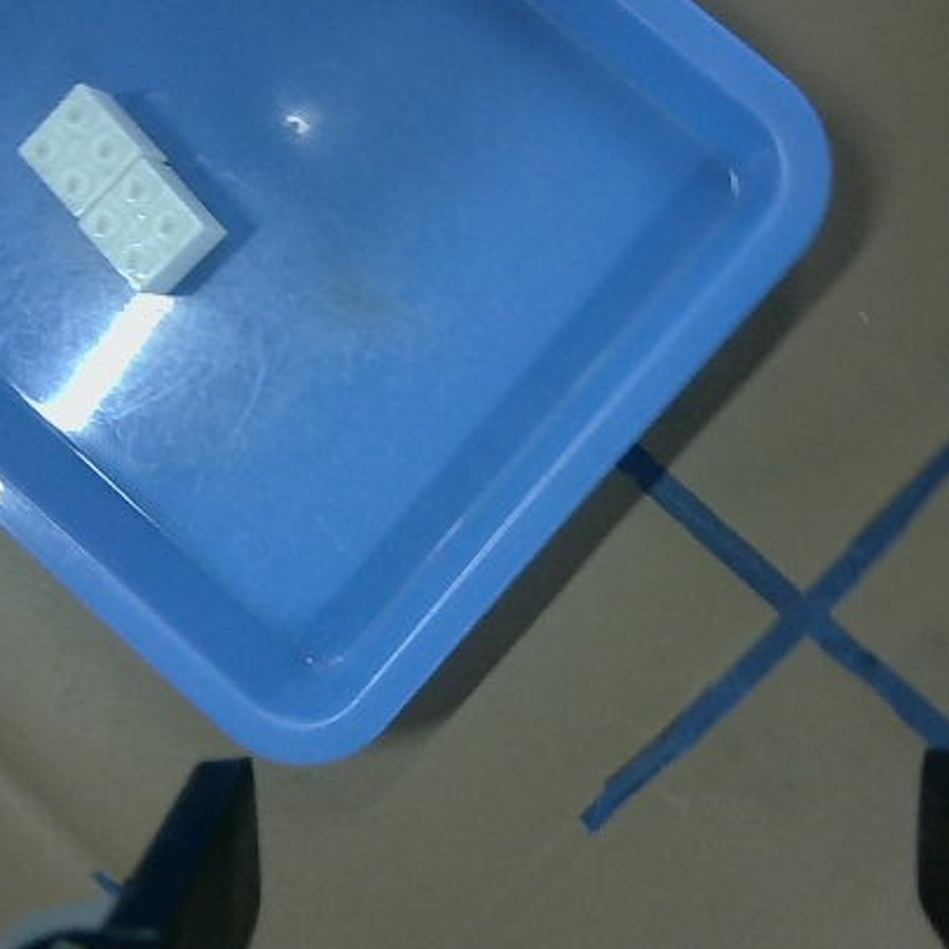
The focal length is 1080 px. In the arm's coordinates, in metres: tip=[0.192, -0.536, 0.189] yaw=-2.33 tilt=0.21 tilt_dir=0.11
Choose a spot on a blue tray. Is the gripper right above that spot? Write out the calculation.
Blue tray: pixel (504, 181)
Spot straight below the gripper: (641, 591)
Error right in the picture ≈ -0.040 m
Error up in the picture ≈ 0.134 m
Picture right, in the arm's axes = (cos(yaw), sin(yaw)) = (cos(-2.33), sin(-2.33)) = (-0.688, -0.725)
Picture up, in the arm's axes = (-sin(yaw), cos(yaw)) = (0.725, -0.688)
Move = error right × picture right + error up × picture up = -0.040 × (-0.688, -0.725) + 0.134 × (0.725, -0.688) = (0.125, -0.063) m
Goal = tip + move = (0.192, -0.536) + (0.125, -0.063) = (0.317, -0.599) m
Distance to move = √(0.125² + (-0.063)²) = 0.140 m
Lined up (within 0.02 m)? 0.140 ≥ 0.02, so no
